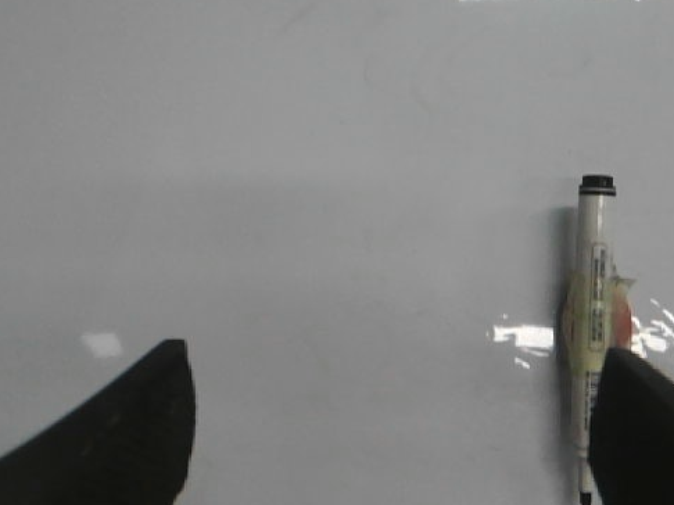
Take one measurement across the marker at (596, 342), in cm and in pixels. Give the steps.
Actual span ≈ 2.9 cm
Edges: (565, 342), (628, 342)
Apparent span = 628 - 565 = 63 px
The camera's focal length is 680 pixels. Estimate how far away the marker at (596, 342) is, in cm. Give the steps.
Depth = focal length × actual span / apparent span = 680 × 2.9 / 63 = 31.3 cm
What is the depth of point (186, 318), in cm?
31.4
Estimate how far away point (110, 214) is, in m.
0.320
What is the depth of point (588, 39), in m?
0.323
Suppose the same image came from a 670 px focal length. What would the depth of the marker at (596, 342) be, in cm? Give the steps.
Depth = focal length × actual span / apparent span = 670 × 2.9 / 63 = 30.8 cm
